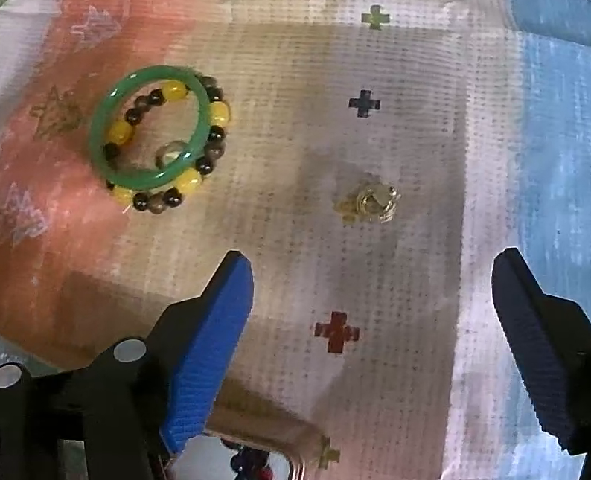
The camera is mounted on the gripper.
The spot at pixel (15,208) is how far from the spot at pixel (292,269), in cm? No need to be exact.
17 centimeters
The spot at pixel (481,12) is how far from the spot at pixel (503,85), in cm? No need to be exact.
5 centimeters
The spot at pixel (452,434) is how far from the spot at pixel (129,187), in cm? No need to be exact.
20 centimeters
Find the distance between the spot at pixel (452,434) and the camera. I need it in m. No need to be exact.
It's 0.18 meters away.
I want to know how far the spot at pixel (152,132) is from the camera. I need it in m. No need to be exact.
Roughly 0.25 meters from the viewpoint.
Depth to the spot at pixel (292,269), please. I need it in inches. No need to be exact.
I'd estimate 9 inches.
